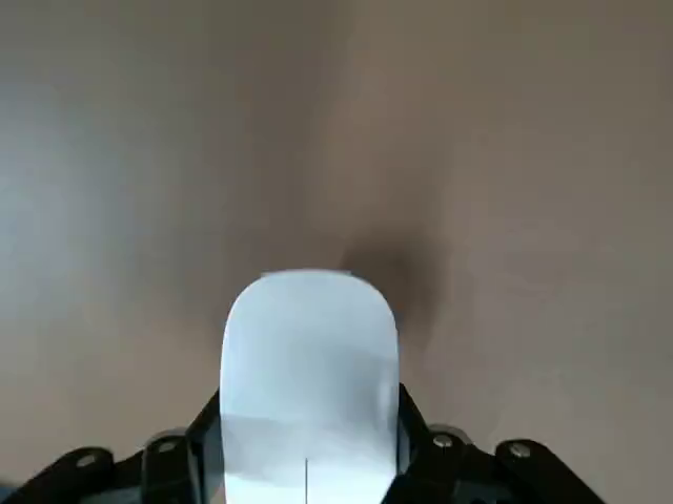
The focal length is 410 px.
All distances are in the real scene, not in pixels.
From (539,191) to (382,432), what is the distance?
10.5 centimetres

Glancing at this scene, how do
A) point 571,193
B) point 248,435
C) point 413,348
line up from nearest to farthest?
point 248,435 < point 571,193 < point 413,348

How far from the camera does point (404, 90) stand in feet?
0.50

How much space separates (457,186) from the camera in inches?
6.22

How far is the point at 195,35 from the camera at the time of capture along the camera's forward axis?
0.16 meters

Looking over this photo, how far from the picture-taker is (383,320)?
0.13 metres

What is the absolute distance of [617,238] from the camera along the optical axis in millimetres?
154

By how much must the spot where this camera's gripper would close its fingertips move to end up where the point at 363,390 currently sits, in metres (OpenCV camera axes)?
(0.016, -0.012, -0.029)

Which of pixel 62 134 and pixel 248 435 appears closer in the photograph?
pixel 248 435

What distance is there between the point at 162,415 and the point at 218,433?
0.304 feet

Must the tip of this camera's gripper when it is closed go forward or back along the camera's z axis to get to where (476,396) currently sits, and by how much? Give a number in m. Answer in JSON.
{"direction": "forward", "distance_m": 0.019}

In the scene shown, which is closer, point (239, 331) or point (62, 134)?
point (239, 331)

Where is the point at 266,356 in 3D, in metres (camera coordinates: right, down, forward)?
(-0.022, 0.032, 0.128)

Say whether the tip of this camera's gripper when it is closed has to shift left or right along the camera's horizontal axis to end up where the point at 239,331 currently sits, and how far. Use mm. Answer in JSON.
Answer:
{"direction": "left", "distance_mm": 23}

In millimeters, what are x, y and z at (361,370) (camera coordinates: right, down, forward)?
(7, 36, 127)

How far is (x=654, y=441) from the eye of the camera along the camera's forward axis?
0.17 meters

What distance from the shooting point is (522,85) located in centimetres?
14.8

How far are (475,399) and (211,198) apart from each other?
0.14 meters

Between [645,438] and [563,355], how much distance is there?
5.1cm

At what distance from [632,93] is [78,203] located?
0.742 ft

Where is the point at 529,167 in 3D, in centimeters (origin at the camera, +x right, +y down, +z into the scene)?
(7.2, -3.3, 15.3)

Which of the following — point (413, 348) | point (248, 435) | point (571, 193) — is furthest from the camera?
point (413, 348)

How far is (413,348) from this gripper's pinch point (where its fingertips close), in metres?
0.05

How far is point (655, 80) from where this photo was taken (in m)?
0.14

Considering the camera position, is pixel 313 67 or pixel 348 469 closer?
pixel 348 469

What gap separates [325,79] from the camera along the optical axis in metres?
0.16

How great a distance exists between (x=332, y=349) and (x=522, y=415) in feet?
0.33
